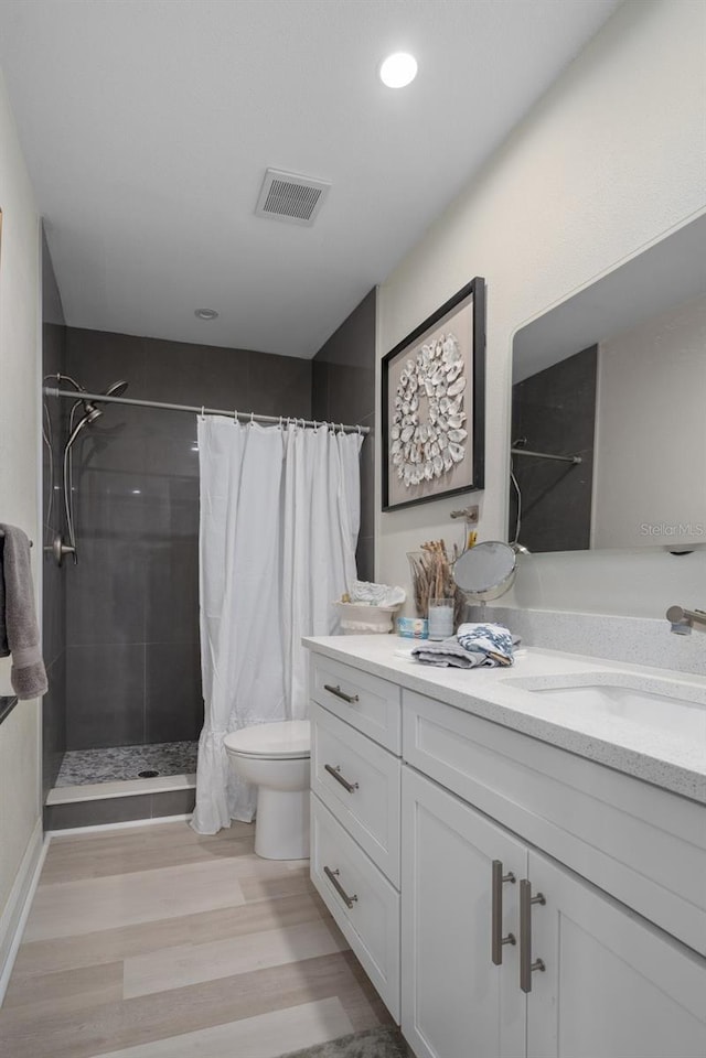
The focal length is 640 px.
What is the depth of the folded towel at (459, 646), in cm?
151.6
